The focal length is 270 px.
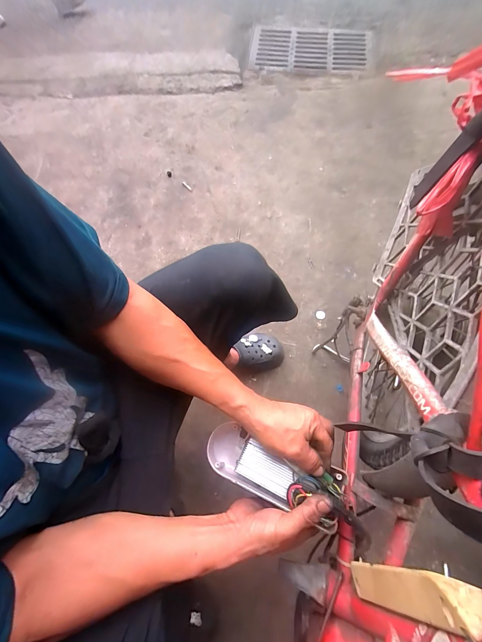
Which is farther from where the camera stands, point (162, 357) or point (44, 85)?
point (44, 85)

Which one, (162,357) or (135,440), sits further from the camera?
(135,440)

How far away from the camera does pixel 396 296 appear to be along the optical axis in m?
0.432

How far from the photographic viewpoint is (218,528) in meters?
0.319

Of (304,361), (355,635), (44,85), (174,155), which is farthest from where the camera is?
(44,85)

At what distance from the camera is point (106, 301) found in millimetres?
283

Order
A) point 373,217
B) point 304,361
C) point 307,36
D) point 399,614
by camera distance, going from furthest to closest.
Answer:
point 307,36 > point 373,217 > point 304,361 > point 399,614

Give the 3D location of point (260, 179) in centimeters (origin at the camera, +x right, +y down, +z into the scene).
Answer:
(8.3, -61.6, 117.2)

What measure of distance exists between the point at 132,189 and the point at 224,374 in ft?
3.722

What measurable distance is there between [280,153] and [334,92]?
0.762 m

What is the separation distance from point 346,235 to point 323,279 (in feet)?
0.736

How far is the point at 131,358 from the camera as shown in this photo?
313mm

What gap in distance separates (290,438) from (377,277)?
321 millimetres

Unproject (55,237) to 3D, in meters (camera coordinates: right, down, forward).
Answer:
(-0.149, -0.067, 0.218)

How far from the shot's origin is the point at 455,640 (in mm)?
187

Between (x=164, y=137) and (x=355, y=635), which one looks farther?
(x=164, y=137)

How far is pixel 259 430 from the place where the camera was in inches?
12.77

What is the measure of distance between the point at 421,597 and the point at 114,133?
1.861 meters

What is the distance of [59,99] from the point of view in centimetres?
166.6

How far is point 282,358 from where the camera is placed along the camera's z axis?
71.8 cm

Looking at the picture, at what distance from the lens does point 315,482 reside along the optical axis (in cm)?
34.0

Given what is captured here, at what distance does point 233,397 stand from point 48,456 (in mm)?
199

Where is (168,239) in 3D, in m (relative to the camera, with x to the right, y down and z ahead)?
(-0.274, -0.310, 1.022)
